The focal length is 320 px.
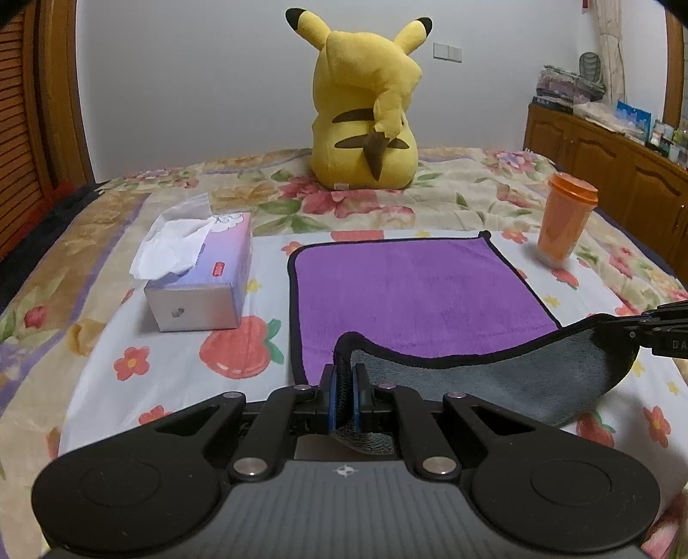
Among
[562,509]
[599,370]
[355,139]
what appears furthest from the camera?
[355,139]

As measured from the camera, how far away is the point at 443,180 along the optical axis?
0.726 meters

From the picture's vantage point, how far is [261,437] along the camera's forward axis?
0.070 m

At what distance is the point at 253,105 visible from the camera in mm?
1327

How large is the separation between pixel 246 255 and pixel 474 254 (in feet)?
0.989

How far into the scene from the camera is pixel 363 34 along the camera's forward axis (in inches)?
19.81

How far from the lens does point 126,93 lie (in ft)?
3.582

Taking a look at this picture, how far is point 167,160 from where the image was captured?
4.584 feet

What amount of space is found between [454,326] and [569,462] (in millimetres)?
265

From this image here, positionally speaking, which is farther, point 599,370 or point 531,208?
point 531,208

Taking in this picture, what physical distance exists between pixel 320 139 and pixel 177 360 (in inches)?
21.59

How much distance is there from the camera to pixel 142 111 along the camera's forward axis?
1.188 m

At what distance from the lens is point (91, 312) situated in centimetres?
32.1

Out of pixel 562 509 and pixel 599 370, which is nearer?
pixel 562 509

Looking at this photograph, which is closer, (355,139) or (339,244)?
(339,244)

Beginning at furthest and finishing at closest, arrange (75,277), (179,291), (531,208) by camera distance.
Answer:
(531,208) → (75,277) → (179,291)

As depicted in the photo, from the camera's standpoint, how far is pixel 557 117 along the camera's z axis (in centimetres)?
127.5

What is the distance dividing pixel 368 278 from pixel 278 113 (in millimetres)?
1402

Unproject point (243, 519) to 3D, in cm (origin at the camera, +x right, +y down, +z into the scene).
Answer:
(-1.8, 3.8, 4.3)

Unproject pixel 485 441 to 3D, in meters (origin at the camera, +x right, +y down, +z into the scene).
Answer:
(0.033, 0.034, 0.066)

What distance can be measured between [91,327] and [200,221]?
0.649ft

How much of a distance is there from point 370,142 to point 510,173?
547 mm

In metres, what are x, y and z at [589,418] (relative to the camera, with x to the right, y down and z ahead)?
(0.224, 0.112, 0.217)
